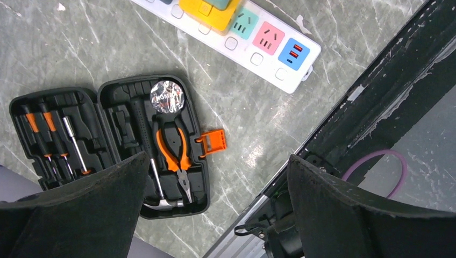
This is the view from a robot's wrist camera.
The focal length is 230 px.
### Would tapping the black tool case at pixel (103,117) from the left move it closer to the middle of the image?
(A) yes (B) no
(A) yes

### To move the black tool case at pixel (103,117) toward the middle of the image, do I slide it right or left?
(A) left (B) right
(B) right

